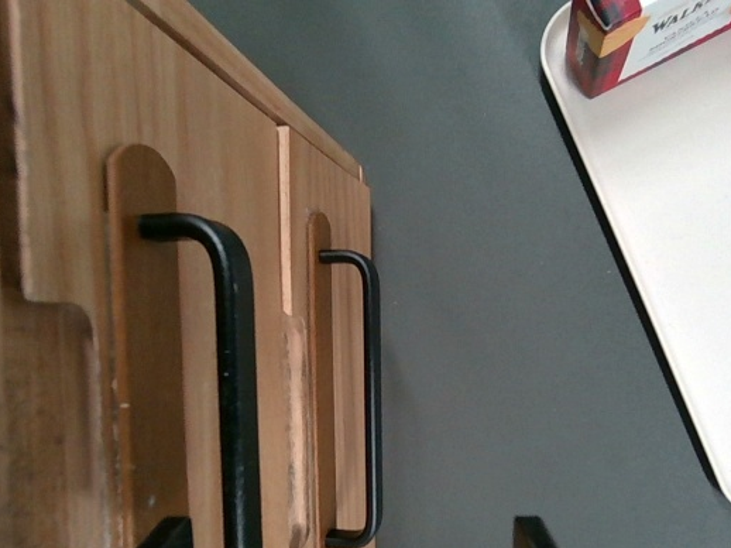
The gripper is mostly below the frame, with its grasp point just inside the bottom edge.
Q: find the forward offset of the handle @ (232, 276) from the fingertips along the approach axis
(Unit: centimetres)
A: 1 centimetre
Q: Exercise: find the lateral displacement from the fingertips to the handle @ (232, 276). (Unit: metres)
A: Left: 0.03 metres
